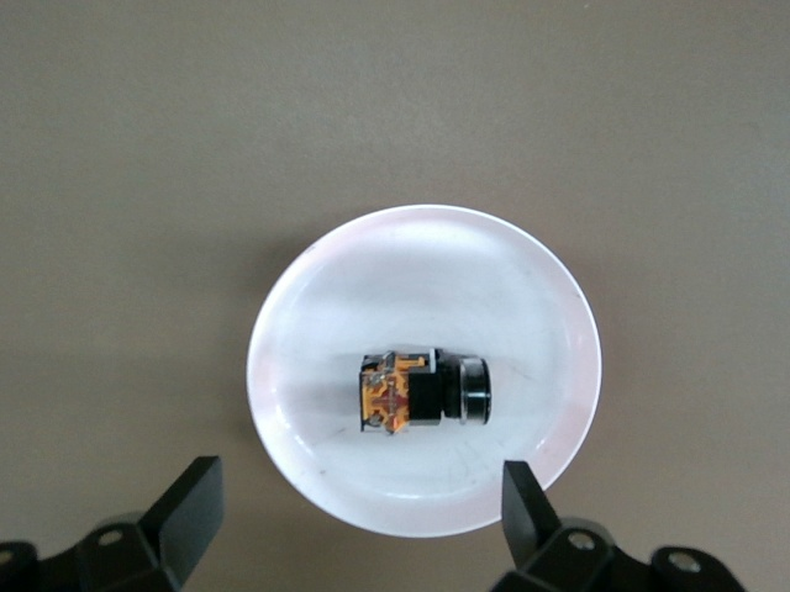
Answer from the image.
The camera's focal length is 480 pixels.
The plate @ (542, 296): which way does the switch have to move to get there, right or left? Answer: right
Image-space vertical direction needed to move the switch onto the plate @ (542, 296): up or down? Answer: up
